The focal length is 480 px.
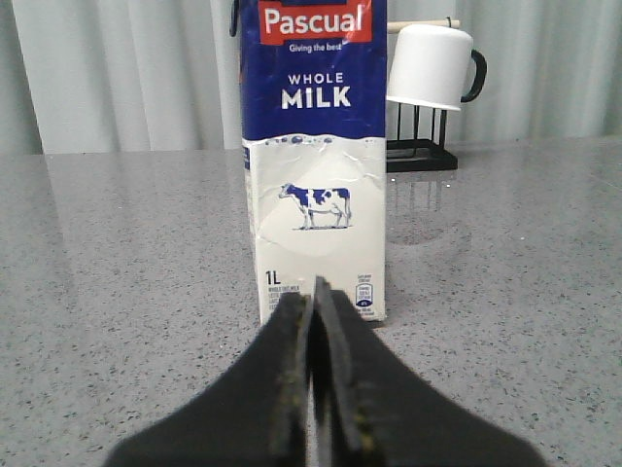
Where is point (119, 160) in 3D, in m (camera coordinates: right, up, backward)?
(-0.286, 0.080, -0.717)

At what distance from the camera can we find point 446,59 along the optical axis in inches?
21.08

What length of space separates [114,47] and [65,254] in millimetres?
423

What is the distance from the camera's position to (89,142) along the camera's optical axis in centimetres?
76.0

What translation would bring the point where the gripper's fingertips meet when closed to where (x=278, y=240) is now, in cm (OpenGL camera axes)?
(-1.8, 1.8, -14.5)

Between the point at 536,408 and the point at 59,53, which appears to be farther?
the point at 59,53

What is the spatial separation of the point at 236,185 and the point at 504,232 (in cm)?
31.3

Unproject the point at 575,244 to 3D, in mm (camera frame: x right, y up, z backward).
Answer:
(215, -25, -394)

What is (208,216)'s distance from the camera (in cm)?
48.3

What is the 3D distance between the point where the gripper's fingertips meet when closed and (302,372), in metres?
0.041

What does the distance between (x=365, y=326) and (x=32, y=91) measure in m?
0.789

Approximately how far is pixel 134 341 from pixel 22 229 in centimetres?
25.8

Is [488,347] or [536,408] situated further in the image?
[488,347]

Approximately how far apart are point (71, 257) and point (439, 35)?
1.410 ft

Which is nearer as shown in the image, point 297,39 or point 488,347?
point 297,39

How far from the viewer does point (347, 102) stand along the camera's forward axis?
24.6 cm

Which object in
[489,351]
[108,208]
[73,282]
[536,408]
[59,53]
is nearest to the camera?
[536,408]

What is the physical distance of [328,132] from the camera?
0.250 metres

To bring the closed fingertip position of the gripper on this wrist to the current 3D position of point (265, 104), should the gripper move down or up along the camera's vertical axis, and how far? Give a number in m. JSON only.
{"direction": "up", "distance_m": 0.088}

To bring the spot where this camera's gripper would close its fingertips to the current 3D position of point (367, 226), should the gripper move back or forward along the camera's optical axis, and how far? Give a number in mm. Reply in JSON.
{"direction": "forward", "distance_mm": 148}

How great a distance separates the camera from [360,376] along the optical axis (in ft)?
0.241

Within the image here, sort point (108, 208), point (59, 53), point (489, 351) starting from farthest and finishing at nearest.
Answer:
point (59, 53)
point (108, 208)
point (489, 351)

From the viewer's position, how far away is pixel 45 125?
74.4cm

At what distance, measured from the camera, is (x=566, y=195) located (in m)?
0.514

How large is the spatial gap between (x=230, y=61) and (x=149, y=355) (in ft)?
1.803

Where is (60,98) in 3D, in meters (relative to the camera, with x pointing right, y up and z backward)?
(-0.379, 0.174, -0.732)

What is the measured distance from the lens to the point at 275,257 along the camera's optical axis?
0.264 meters
